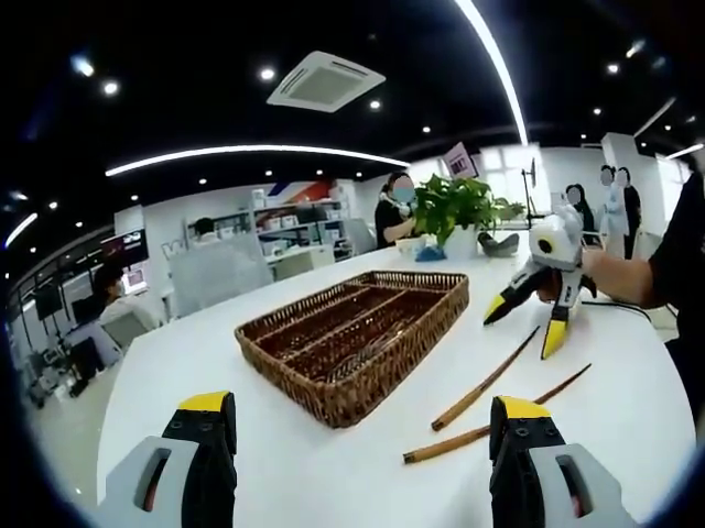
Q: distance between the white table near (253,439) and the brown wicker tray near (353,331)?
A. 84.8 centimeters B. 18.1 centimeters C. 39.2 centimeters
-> B
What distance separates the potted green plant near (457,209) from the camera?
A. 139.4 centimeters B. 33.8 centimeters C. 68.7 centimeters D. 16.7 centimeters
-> C
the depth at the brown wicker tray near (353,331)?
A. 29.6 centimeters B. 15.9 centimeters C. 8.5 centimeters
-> A
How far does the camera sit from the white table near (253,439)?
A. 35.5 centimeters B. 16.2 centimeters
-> B
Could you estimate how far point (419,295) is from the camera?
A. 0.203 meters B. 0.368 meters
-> B
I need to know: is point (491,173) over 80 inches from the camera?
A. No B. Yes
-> B
